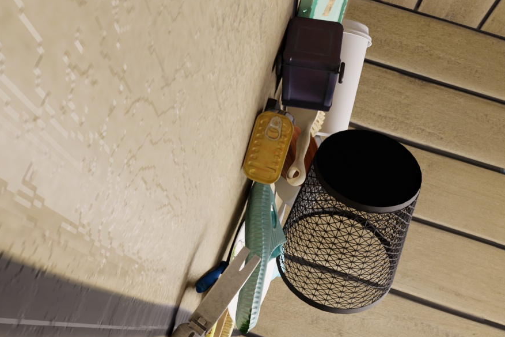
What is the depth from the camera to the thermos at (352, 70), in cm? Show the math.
Edges: (354, 20), (327, 136)
Physical size across the line of sight ≈ 23.9 cm
Apparent size = √((354 − 327)² + (136 − 20)²) = 119 px
Focal length ≈ 530 px
Distance = focal length × physical size / apparent size = 530 × 23.9 / 119 = 106.4 cm
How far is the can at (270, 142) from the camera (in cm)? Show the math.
Edges: (277, 110), (256, 182)
Physical size across the line of sight ≈ 10.6 cm
Apparent size = √((277 − 256)² + (182 − 110)²) = 75 px
Distance = focal length × physical size / apparent size = 530 × 10.6 / 75 = 74.9 cm
